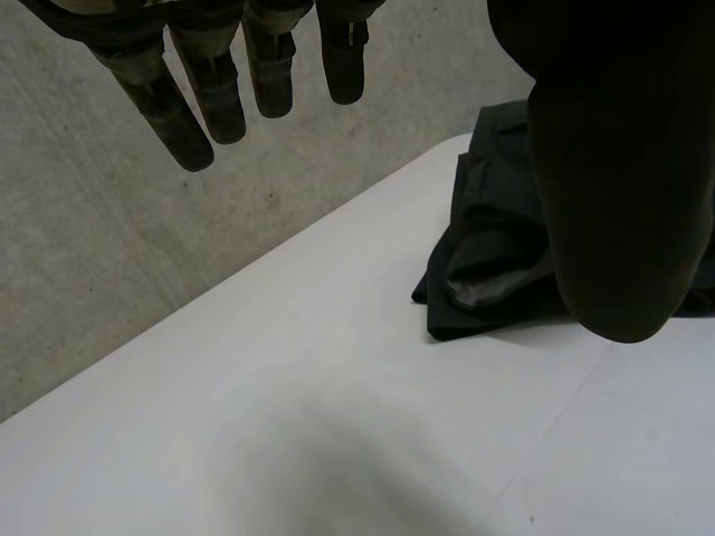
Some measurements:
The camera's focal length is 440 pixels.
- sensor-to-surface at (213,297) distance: 64.2 centimeters.
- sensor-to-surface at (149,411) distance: 45.4 centimeters.
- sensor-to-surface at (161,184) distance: 61.6 centimeters.
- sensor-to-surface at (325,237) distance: 69.6 centimeters.
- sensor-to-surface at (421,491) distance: 28.4 centimeters.
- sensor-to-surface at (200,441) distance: 39.0 centimeters.
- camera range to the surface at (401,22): 82.8 centimeters.
